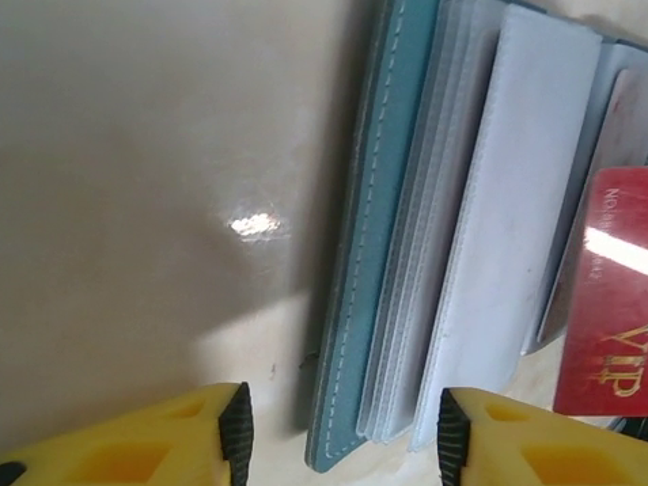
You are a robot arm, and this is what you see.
The camera sees the spot at x=492, y=182 at a depth of 10 cm.
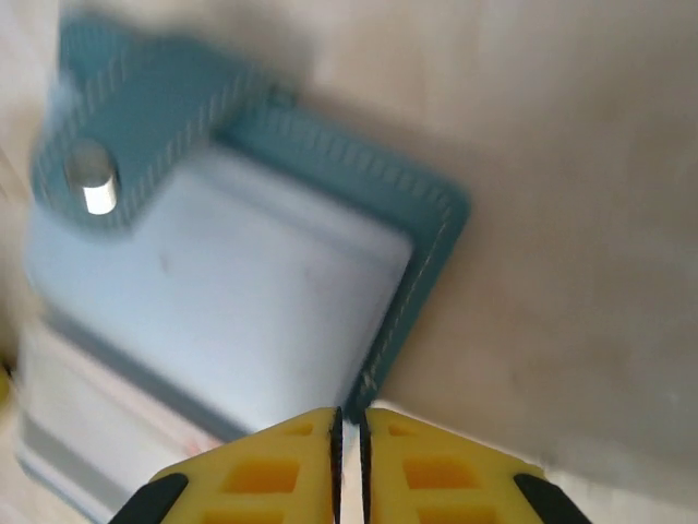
The camera sees the spot at x=611, y=321 at a depth of 8 cm.
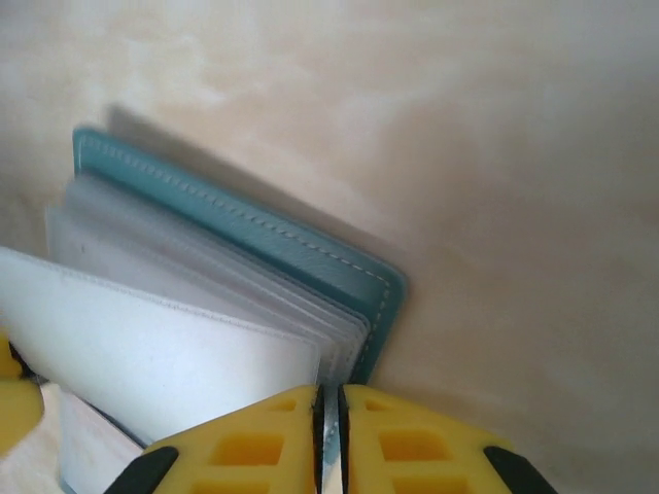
The camera sees the spot at x=175, y=387 at a depth of 11 cm.
